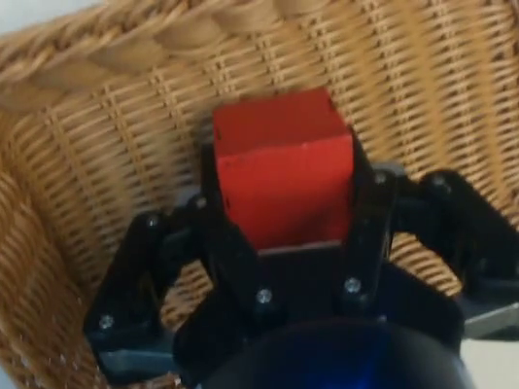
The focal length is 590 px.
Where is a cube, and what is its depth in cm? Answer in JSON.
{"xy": [283, 168], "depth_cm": 19.7}
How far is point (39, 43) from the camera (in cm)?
19.2
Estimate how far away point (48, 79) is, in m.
0.216
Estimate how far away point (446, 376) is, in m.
0.116
